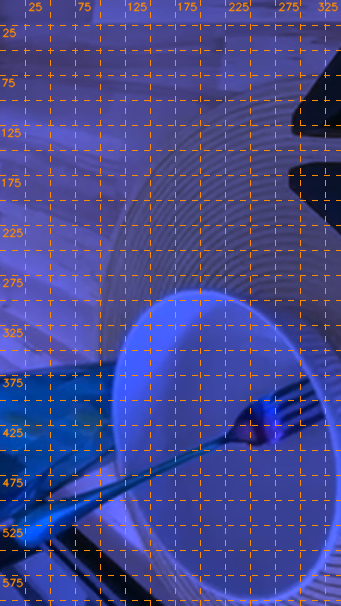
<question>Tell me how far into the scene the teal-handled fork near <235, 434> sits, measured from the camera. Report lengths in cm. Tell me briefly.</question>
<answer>Approximately 34.5 centimetres.</answer>
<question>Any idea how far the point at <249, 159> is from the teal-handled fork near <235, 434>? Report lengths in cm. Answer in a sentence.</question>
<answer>That's roughly 16.4 centimetres.</answer>
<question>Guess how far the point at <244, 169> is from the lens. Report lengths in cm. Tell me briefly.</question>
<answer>35.4 centimetres or so.</answer>
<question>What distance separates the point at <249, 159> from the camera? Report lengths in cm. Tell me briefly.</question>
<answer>Around 35.1 centimetres.</answer>
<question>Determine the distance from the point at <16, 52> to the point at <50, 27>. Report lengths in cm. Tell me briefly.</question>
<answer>5.6 centimetres</answer>
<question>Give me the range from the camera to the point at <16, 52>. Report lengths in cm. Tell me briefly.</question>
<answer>52.1 centimetres.</answer>
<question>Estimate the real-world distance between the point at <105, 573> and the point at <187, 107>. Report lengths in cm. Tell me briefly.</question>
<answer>35.5 centimetres</answer>
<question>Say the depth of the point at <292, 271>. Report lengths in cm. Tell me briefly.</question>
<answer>34.0 centimetres, roughly.</answer>
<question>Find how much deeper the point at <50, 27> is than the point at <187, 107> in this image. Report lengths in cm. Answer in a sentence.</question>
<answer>I'd say 9.8 centimetres.</answer>
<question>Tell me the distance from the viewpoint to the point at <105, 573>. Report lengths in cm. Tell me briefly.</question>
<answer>About 48.5 centimetres.</answer>
